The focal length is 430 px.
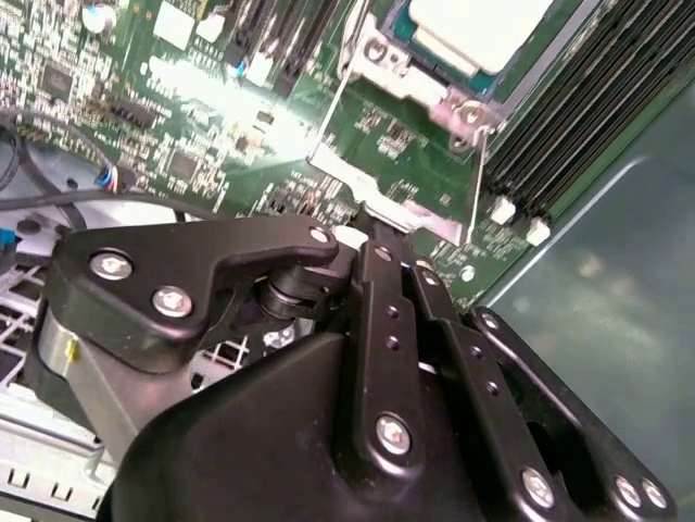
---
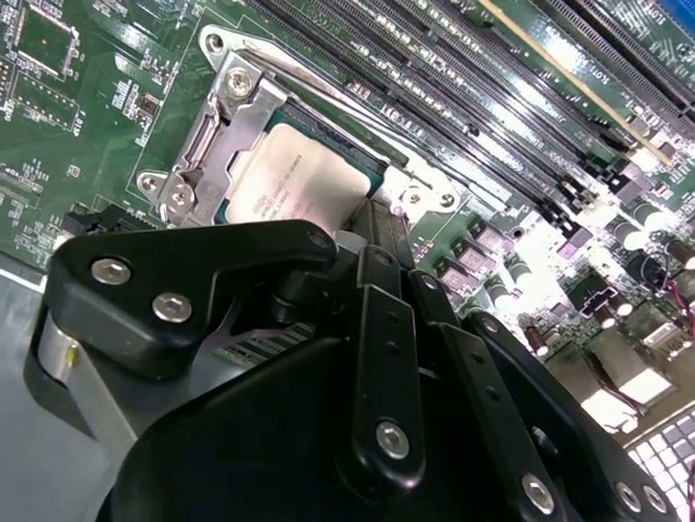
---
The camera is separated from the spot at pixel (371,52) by 13.3 cm.
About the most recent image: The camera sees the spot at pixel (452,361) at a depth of 9.0 cm.
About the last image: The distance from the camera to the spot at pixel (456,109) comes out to 14.2 cm.
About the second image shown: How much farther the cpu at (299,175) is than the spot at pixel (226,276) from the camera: 5.9 cm.
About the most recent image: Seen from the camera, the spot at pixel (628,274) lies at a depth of 17.4 cm.
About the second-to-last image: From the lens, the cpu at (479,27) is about 15.6 cm away.
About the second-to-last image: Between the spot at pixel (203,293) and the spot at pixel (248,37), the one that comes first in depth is the spot at pixel (203,293).
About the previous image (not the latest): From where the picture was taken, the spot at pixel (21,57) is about 17.5 cm away.
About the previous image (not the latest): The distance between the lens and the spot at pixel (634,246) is 16.5 cm.
